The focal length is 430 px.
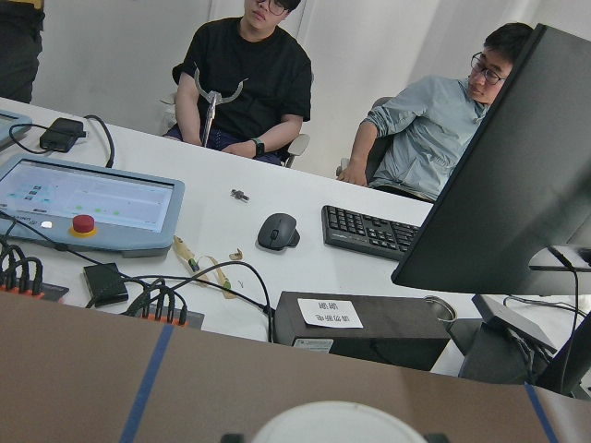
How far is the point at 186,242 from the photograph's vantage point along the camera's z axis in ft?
2.35

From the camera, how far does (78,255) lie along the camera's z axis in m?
0.56

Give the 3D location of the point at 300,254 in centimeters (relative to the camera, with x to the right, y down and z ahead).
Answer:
(0.7, 6.2, 77.4)

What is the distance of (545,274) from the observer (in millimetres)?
581

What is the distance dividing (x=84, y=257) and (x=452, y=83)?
131.7 centimetres

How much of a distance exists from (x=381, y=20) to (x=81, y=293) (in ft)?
6.37

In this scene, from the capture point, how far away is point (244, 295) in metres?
0.64

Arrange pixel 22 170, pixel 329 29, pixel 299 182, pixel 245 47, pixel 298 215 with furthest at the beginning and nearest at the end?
pixel 329 29 → pixel 245 47 → pixel 299 182 → pixel 298 215 → pixel 22 170

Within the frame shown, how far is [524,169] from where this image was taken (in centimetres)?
45.1

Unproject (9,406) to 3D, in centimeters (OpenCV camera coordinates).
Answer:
(-21.5, 14.0, 31.7)

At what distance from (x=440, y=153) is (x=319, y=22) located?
974 mm

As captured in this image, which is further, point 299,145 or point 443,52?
point 443,52

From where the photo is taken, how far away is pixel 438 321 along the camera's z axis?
60.7cm

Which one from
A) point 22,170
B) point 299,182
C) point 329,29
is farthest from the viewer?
point 329,29

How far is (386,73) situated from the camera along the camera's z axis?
2169 mm

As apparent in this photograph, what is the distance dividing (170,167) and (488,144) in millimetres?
678

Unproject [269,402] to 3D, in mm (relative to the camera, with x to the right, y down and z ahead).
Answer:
(-24, 163, 381)

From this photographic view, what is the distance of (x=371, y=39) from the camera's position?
208.5 centimetres

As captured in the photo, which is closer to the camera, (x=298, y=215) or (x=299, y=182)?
(x=298, y=215)

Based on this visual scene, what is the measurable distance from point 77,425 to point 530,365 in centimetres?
58.1

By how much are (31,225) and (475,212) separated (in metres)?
0.58

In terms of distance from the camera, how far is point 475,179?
1.463 ft

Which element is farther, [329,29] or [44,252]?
[329,29]
